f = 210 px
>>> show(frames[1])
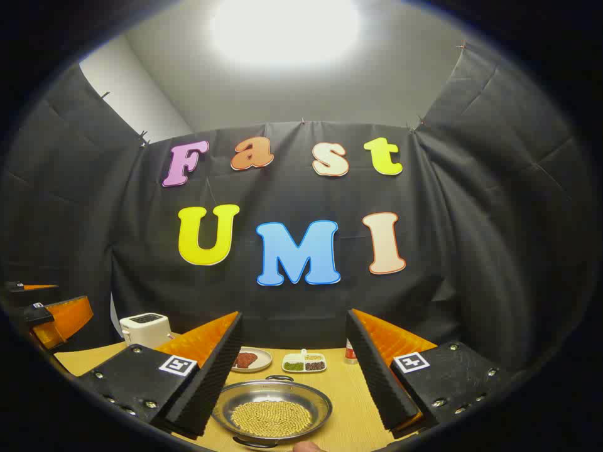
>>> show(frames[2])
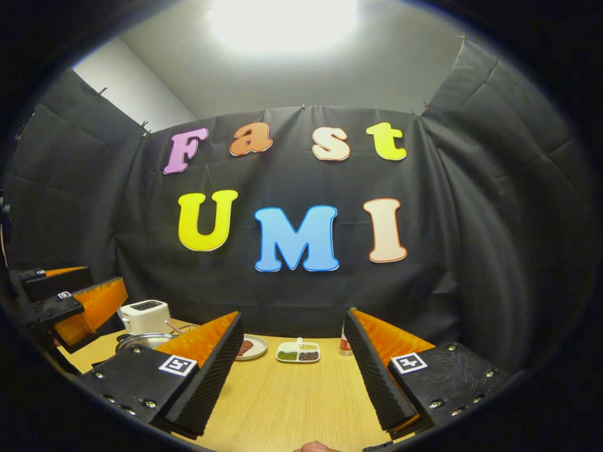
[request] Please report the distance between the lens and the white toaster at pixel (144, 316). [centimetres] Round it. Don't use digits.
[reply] fifty centimetres
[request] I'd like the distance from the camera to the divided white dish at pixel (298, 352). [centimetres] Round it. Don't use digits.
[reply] sixty-one centimetres
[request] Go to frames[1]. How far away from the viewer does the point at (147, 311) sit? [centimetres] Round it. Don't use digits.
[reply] seventy-one centimetres
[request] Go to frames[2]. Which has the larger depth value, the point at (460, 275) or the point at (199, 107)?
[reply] the point at (199, 107)
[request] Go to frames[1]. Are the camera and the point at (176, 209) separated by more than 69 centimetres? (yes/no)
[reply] yes
